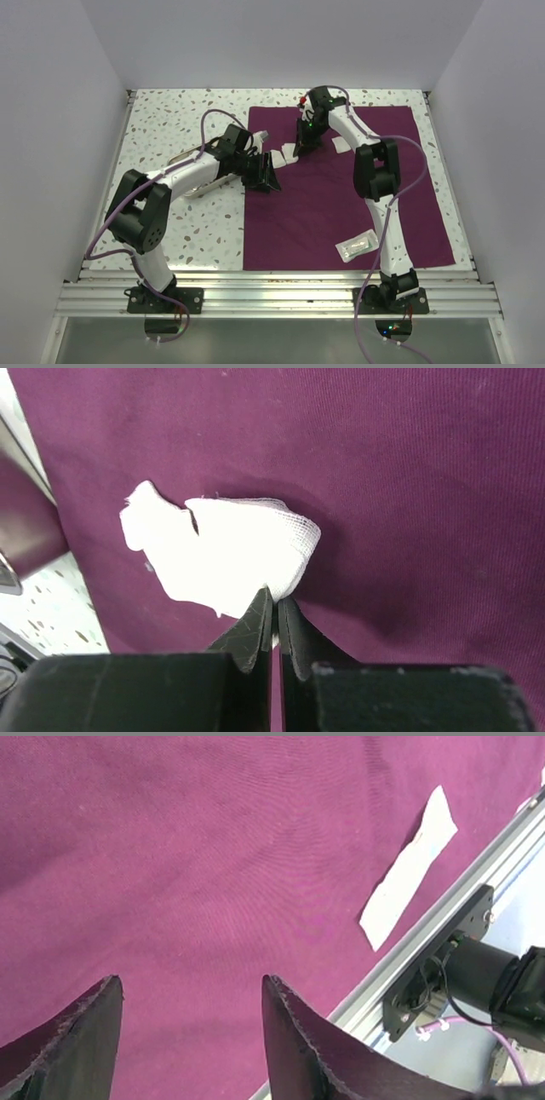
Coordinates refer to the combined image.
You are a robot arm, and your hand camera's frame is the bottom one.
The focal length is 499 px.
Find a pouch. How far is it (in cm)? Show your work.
Position in the image: (410, 862)
Edges: (368, 939), (447, 805)
Size in pixels = sqrt((447 - 368)^2 + (939 - 805)^2) = 156 px
Actual size ≈ 12.9 cm
Depth = focal length * actual size / size in pixels = 499 * 12.9 / 156 = 41.3 cm
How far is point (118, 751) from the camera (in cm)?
19.2
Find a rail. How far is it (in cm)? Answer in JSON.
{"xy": [518, 831], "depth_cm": 56.2}
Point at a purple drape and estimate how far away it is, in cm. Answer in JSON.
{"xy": [123, 779], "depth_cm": 19.7}
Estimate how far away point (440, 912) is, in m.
0.488
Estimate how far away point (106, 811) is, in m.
0.197
